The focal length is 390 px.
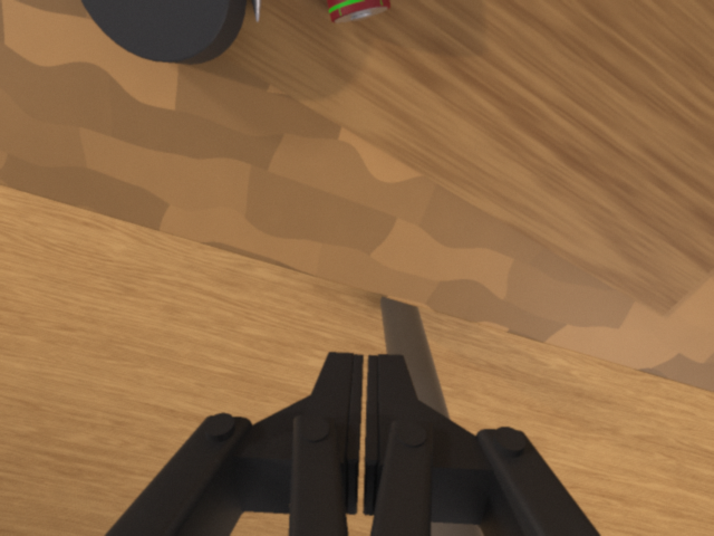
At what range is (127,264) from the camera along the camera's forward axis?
93.6 centimetres

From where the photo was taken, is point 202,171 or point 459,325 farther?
point 459,325

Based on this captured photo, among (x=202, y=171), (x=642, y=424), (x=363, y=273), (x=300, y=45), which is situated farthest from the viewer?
(x=642, y=424)

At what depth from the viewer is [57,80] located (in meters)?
0.192

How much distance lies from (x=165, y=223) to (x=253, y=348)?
0.875 metres

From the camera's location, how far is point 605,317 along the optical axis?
0.255m

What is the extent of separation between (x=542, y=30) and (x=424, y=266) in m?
0.131

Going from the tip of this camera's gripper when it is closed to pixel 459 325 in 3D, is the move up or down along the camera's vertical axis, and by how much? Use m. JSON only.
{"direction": "down", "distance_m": 0.126}

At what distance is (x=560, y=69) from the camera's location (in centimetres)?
19.0

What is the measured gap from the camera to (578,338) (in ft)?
0.861

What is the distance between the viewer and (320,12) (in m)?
0.178

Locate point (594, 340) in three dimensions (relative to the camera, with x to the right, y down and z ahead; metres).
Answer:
(0.159, 0.048, 0.263)

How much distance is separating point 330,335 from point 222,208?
2.754 feet

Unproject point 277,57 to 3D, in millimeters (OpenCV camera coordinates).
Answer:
(-38, -100, 186)

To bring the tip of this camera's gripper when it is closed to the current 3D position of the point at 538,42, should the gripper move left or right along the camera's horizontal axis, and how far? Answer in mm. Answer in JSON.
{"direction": "right", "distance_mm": 84}

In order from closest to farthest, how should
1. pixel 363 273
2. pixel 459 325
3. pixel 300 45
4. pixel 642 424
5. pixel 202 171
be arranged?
pixel 300 45
pixel 202 171
pixel 363 273
pixel 459 325
pixel 642 424

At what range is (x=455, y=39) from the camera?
0.184 meters

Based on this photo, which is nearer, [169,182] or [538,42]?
[538,42]

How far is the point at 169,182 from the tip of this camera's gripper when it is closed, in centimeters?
17.9

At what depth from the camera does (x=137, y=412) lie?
3.749ft

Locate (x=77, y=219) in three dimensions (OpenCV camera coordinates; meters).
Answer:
(-0.632, -0.110, 0.887)

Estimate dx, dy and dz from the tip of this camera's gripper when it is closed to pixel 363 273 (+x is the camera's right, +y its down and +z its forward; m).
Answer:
(0.002, -0.021, 0.153)

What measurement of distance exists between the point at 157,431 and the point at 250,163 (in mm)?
1235

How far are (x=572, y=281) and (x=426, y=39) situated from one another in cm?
16.5

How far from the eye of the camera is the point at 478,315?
0.254m

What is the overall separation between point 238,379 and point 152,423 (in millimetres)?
323

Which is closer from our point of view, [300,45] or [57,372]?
[300,45]
